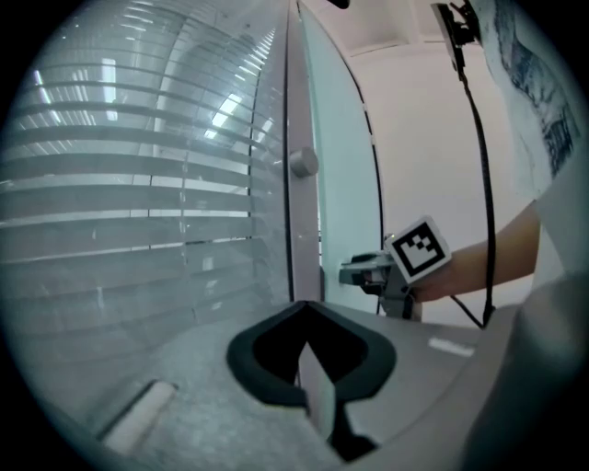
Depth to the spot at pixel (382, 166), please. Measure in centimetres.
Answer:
90.6
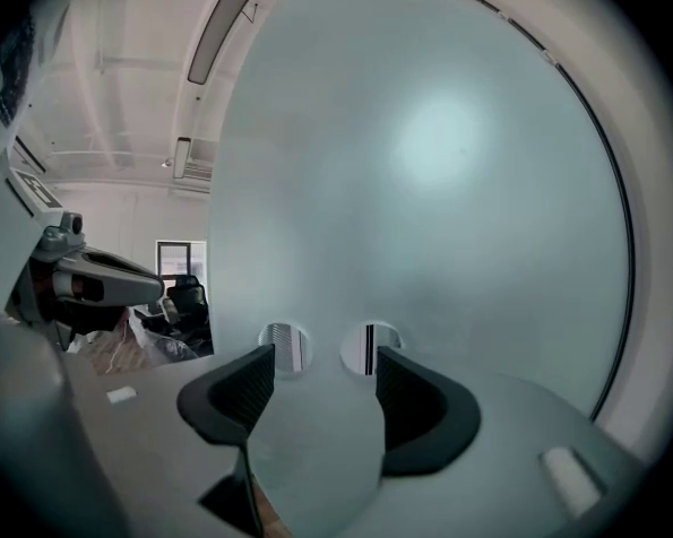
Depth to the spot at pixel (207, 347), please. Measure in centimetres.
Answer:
124.3
